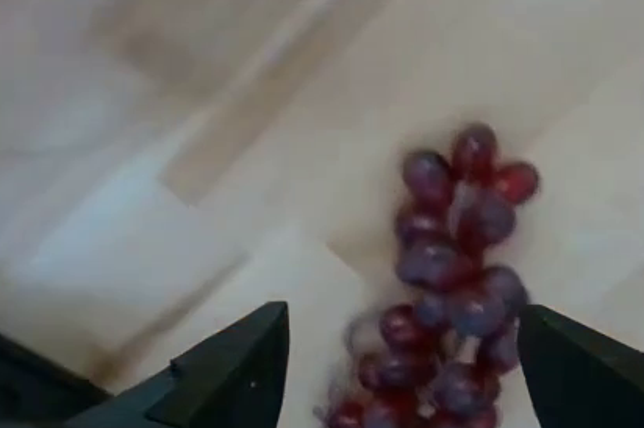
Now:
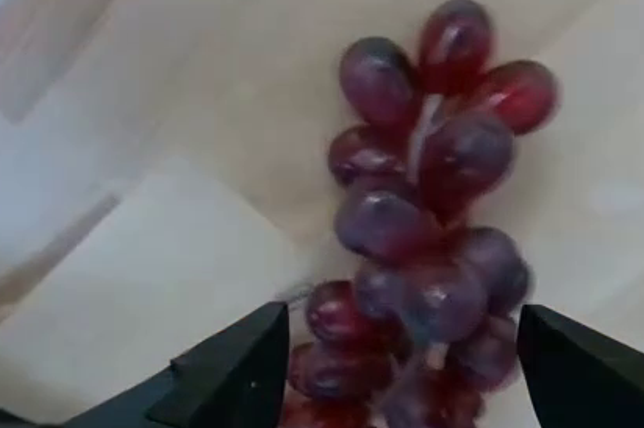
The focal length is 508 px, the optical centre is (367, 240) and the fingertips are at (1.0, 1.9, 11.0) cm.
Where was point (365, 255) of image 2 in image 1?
[421, 286]
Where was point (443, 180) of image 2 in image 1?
[472, 236]
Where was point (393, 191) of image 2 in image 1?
[440, 244]
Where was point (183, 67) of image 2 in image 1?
[302, 171]
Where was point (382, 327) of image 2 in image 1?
[432, 334]
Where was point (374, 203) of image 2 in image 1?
[430, 251]
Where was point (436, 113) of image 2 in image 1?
[466, 194]
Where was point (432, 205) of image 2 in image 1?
[467, 251]
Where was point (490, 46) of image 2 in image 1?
[496, 150]
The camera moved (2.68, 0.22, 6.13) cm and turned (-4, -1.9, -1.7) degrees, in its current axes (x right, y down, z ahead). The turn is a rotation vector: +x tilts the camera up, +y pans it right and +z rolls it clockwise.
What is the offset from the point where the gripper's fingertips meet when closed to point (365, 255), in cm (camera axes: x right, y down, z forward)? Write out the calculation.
Same point in image 1: (421, 286)
Lens distortion: small
With the camera's turn undone = (421, 286) rotated by (4, 1.9, 1.7) degrees = (437, 252)
Shift in x = 437 − 365 = 72 px
Pixels from centre = 437 − 367 = 70 px
Depth = (focal length × move right − pixels from centre × move ahead) / shift = (508 × 2.68 − 70 × 6.13) / 72 = (1361.44 − 429.1) / 72 = 932.34 / 72 = 12.9 cm
Right of the camera = (x − centre x) × depth / focal length = (365 − 367) × 12.9 / 508 = -0.1 cm
Down from the camera = (y − centre y) × depth / focal length = (255 − 240) × 12.9 / 508 = 0.4 cm
From the fingertips = (right, down, depth) − fingertips = (-0.1, 0.4, 12.9) − (1.0, 1.9, 11.0) = (-1.1, -1.5, 1.9) cm
Is that point where the fingertips would close? no
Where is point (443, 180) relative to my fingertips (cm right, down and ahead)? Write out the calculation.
Same point in image 1: (472, 236)
Lens distortion: small
With the camera's turn undone = (472, 236) rotated by (4, 1.9, 1.7) degrees = (491, 204)
Shift in x = 491 − 443 = 48 px
Pixels from centre = 491 − 367 = 124 px
Depth = (focal length × move right − pixels from centre × move ahead) / shift = (508 × 2.68 − 124 × 6.13) / 48 = (1361.44 − 760.12) / 48 = 601.32 / 48 = 12.5 cm
Right of the camera = (x − centre x) × depth / focal length = (443 − 367) × 12.5 / 508 = 1.9 cm
Down from the camera = (y − centre y) × depth / focal length = (180 − 240) × 12.5 / 508 = -1.5 cm
From the fingertips = (right, down, depth) − fingertips = (1.9, -1.5, 12.5) − (1.0, 1.9, 11.0) = (0.9, -3.4, 1.5) cm
Is that point where the fingertips would close? no
